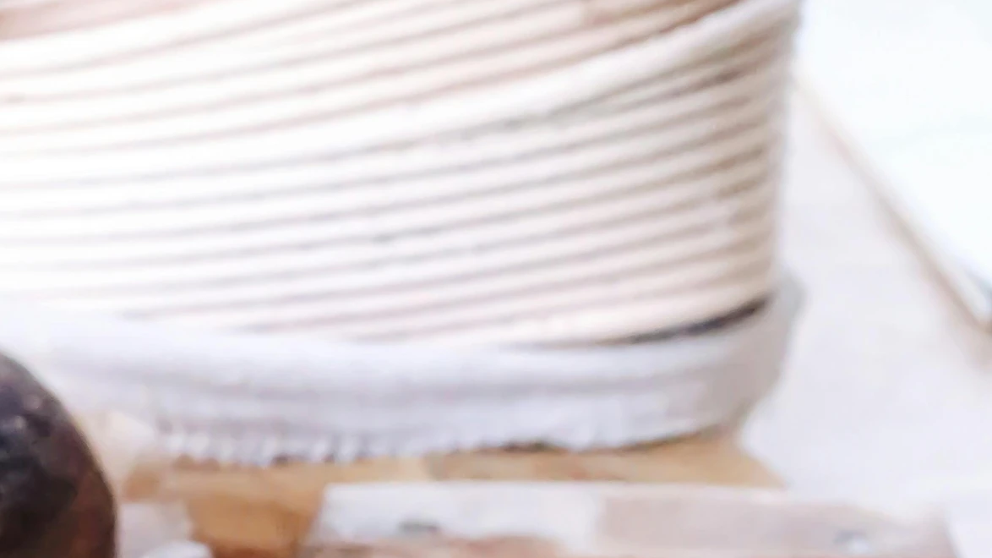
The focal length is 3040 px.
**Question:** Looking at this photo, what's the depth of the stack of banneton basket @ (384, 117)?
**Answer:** 79.9 cm

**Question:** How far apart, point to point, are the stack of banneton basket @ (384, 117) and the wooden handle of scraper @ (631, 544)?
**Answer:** 14.0 cm

